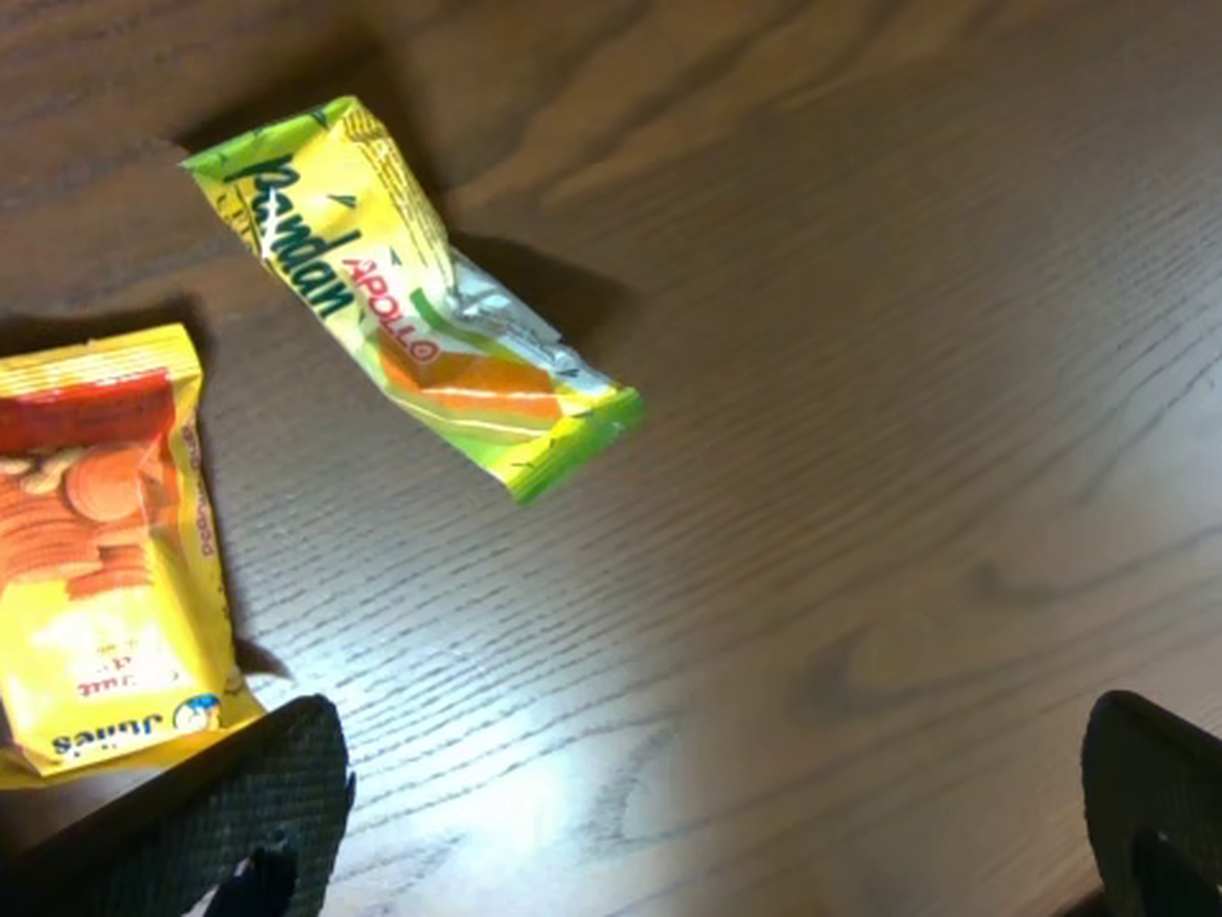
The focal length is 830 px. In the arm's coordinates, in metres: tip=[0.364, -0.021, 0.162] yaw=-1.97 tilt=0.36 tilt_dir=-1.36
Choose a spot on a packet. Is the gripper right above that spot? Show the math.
Packet: at (306, 182)
Going straight down, the gripper lands at: (545, 461)
Error right in the image ≈ -0.055 m
Error up in the image ≈ 0.074 m
Image right, in the arm's axes = (cos(yaw), sin(yaw)) = (cos(-1.97), sin(-1.97)) = (-0.389, -0.921)
Image up, in the arm's axes = (-sin(yaw), cos(yaw)) = (0.921, -0.389)
Move = error right * image right + error up * image up = -0.055 * (-0.389, -0.921) + 0.074 * (0.921, -0.389) = (0.090, 0.022) m
New position = tip + move = (0.364, -0.021) + (0.090, 0.022) = (0.454, 0.001) m
Distance to move = sqrt(0.090^2 + 0.022^2) = 0.093 m
Lined up (within 0.02 m)? 0.093 >= 0.02, so no
